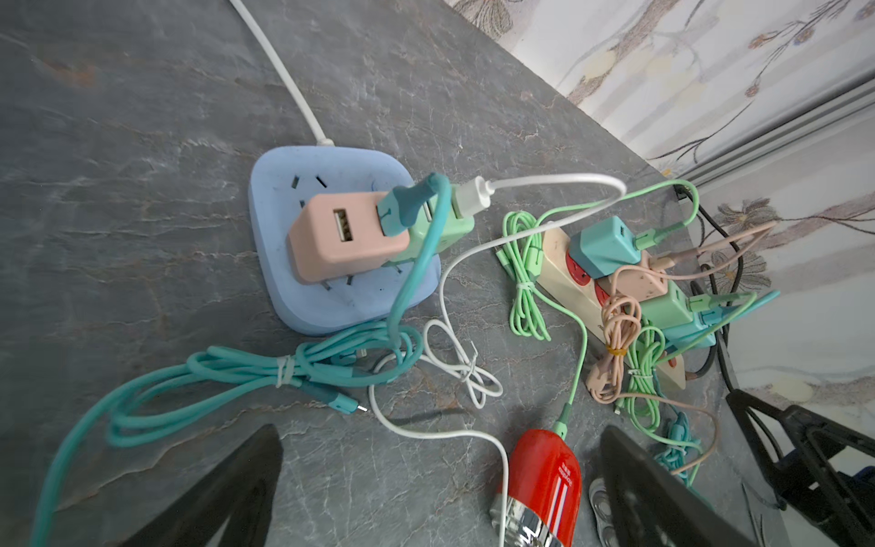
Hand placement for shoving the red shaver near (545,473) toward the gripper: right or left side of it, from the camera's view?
Right
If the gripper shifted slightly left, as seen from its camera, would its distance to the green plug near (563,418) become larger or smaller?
Larger
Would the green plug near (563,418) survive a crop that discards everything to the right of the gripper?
No
